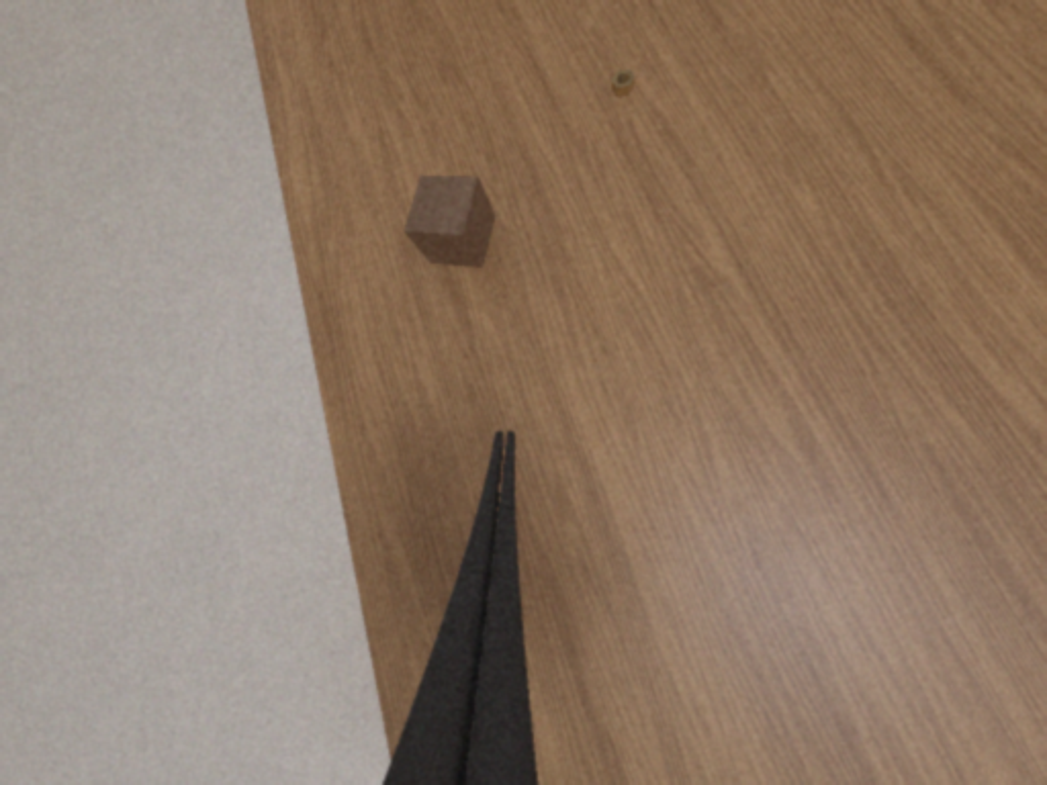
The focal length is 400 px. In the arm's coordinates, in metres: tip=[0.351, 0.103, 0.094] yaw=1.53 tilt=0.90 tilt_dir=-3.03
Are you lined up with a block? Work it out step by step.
Block: at (450, 219)
Where the gripper would land if it went straight down: (550, 457)
Error right in the image ≈ -0.050 m
Error up in the image ≈ 0.127 m
Image right, in the arm's axes = (cos(yaw), sin(yaw)) = (cos(1.53), sin(1.53)) = (0.041, 0.999)
Image up, in the arm's axes = (-sin(yaw), cos(yaw)) = (-0.999, 0.041)
Move = error right × image right + error up × image up = -0.050 × (0.041, 0.999) + 0.127 × (-0.999, 0.041) = (-0.129, -0.045) m
Target = tip + move = (0.351, 0.103) + (-0.129, -0.045) = (0.222, 0.058) m
Distance to move = √((-0.129)² + (-0.045)²) = 0.137 m
Lined up (within 0.02 m)? 0.137 ≥ 0.02, so no
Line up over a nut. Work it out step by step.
Nut: at (622, 82)
Where the gripper would land if it went straight down: (550, 457)
Error right in the image ≈ 0.046 m
Error up in the image ≈ 0.241 m
Image right, in the arm's axes = (cos(yaw), sin(yaw)) = (cos(1.53), sin(1.53)) = (0.041, 0.999)
Image up, in the arm's axes = (-sin(yaw), cos(yaw)) = (-0.999, 0.041)
Move = error right × image right + error up × image up = 0.046 × (0.041, 0.999) + 0.241 × (-0.999, 0.041) = (-0.239, 0.056) m
Target = tip + move = (0.351, 0.103) + (-0.239, 0.056) = (0.112, 0.159) m
Distance to move = √((-0.239)² + 0.056²) = 0.245 m
Lined up already (within 0.02 m)? 0.245 ≥ 0.02, so no
